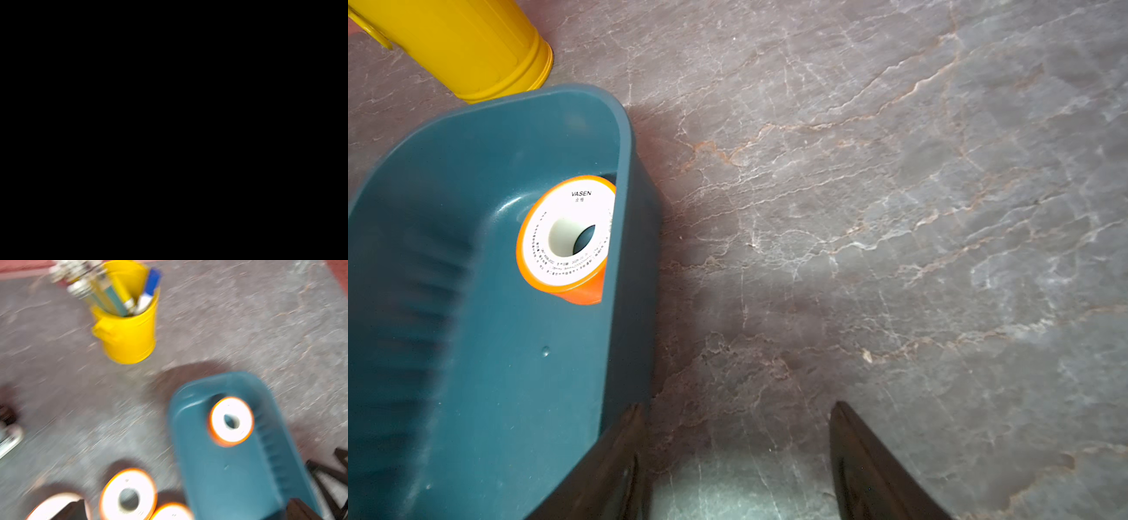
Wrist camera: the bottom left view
Question: How far is it, along the gripper's heading, from the fingertips to the yellow pen bucket at (128,335)?
A: 39.0cm
B: 13.8cm
C: 23.2cm
Answer: C

Question: Would you say the yellow pen bucket at (128,335) is left or right of the gripper?
A: left
B: right
Answer: A

Question: Identify whether the end effector should move up or down in the wrist image to point at the yellow pen bucket at (128,335).
A: up
B: down
Answer: A

